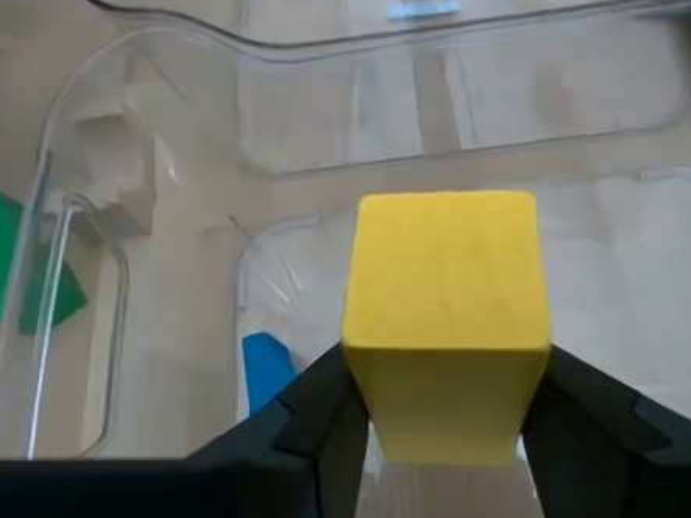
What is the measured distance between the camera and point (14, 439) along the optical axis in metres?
0.22

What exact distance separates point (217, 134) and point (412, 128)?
0.327 feet

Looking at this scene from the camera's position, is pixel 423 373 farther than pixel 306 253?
No

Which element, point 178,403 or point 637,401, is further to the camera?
point 178,403

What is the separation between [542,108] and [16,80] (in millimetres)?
292

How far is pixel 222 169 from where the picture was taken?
10.16 inches

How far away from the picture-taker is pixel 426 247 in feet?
0.28

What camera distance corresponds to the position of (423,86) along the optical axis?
0.26 metres

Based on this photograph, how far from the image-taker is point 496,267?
0.08 metres

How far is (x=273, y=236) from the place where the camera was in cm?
23.8

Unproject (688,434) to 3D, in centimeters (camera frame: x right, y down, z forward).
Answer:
(4.4, 2.3, 6.1)

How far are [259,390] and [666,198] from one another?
18.6 centimetres

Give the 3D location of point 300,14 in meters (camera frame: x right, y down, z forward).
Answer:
(-0.025, -0.137, 0.290)

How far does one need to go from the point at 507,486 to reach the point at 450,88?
184 mm

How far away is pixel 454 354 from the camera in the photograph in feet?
0.24

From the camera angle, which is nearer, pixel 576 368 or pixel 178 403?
pixel 576 368

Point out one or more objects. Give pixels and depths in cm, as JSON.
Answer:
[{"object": "yellow block", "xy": [445, 323], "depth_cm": 7.5}, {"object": "blue block", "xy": [267, 373], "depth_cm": 18.1}]

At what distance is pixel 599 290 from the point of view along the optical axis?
0.655ft
